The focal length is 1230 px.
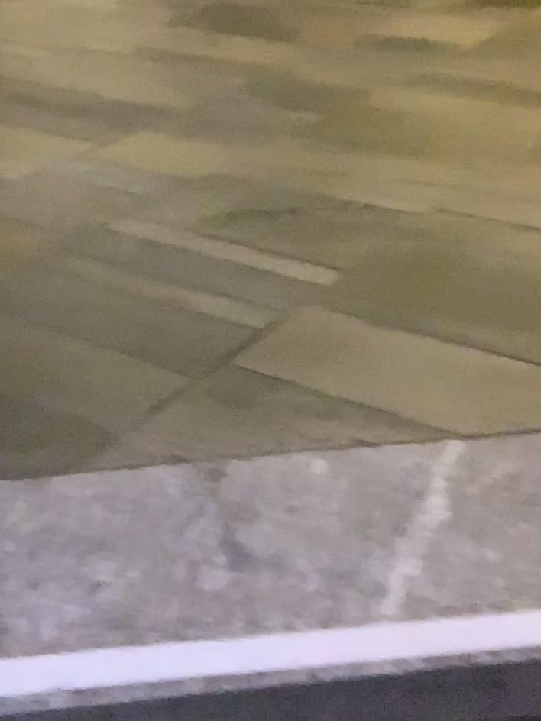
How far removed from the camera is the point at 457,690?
3.79ft

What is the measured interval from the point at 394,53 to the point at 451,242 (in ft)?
3.88

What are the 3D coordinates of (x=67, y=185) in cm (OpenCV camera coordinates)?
(-37, -32, 224)

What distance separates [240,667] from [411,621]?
169mm

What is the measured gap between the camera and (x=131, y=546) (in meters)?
1.29

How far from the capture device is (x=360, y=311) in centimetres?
174

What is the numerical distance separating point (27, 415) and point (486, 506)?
1.89 feet

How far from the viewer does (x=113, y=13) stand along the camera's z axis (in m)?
3.42

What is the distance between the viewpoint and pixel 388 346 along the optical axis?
165 cm

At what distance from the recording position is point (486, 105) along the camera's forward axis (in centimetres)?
257

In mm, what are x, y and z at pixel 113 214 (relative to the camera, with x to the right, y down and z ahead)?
(-270, -252, 2102)

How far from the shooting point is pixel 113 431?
1.49 metres

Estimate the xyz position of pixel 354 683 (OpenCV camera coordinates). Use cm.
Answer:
(8, 29, 113)

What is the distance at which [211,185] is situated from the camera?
2203 mm

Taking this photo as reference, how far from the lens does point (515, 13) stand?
3290 mm
